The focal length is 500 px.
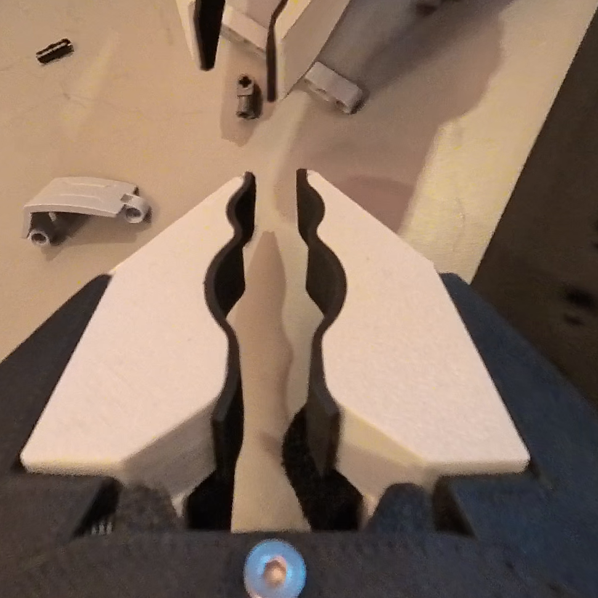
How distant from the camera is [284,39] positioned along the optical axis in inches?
4.98

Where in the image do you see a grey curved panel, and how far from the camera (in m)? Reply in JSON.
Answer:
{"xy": [85, 204], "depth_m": 0.168}

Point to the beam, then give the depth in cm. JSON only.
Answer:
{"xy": [331, 88], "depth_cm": 17.0}

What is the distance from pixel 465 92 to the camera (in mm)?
168

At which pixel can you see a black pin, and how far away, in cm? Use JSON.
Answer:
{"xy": [54, 49], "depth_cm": 19.8}

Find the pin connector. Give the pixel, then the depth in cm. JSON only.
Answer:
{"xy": [246, 97], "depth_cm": 17.5}

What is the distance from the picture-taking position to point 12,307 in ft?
0.628

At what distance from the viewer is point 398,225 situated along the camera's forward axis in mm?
168

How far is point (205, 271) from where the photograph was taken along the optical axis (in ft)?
0.309

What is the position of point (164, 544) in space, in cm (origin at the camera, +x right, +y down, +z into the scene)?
(-1.4, 2.4, 5.5)

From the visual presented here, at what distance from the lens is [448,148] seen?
16.7cm

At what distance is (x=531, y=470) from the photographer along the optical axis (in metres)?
0.068

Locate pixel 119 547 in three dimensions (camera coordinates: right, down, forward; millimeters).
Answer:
(-19, 25, 55)

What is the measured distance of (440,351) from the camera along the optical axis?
8.1cm
